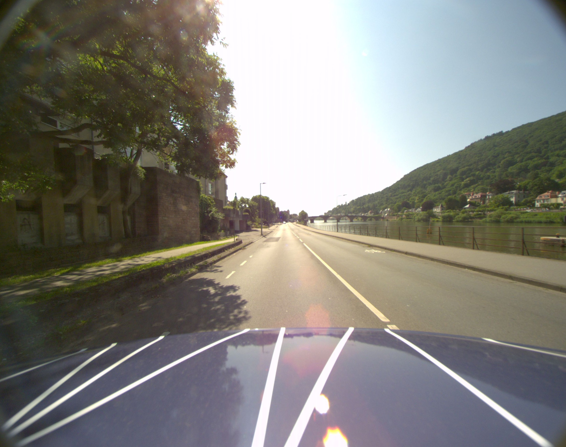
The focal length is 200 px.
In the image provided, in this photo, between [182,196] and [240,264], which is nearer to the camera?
[240,264]

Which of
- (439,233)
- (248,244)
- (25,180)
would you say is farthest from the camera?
(248,244)

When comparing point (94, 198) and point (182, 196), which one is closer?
point (94, 198)

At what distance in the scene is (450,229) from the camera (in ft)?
34.7

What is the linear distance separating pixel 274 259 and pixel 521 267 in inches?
341

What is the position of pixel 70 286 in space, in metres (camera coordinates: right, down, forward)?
(-5.28, 1.57, 4.99)

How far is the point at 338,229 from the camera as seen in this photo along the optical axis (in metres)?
36.6

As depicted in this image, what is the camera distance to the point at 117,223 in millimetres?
10464

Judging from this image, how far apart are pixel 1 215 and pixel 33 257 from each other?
62.9 inches

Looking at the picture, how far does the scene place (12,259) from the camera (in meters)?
5.75

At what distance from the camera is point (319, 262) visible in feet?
28.5

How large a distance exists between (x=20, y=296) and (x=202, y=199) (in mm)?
17311

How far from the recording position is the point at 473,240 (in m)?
9.19

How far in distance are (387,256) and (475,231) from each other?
3.85 meters

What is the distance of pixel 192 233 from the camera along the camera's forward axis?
16.8 meters

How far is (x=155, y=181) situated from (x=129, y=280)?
8642 mm

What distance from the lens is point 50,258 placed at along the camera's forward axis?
262 inches

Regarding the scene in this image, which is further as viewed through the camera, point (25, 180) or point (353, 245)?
point (353, 245)

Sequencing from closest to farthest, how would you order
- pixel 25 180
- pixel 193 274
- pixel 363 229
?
pixel 25 180 < pixel 193 274 < pixel 363 229

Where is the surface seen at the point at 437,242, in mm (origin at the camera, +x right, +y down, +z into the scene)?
(8783, 1074, 11440)

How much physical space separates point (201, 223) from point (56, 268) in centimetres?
1397

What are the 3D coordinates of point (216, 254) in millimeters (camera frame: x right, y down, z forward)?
(-3445, 1625, 10404)

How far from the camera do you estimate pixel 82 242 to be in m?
8.69
